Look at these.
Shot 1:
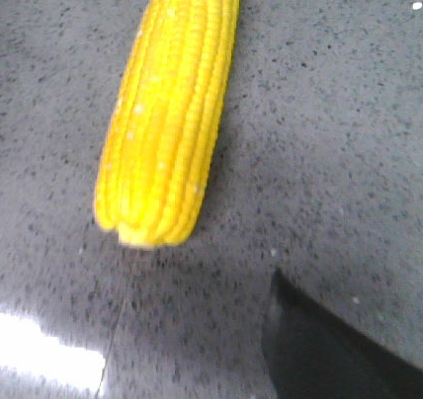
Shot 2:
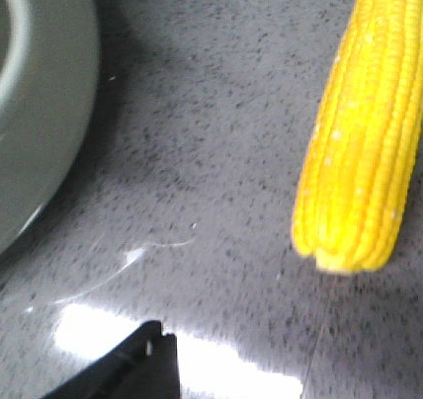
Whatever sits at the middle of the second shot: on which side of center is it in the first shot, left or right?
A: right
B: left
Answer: B
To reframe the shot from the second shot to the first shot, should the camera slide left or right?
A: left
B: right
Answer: B
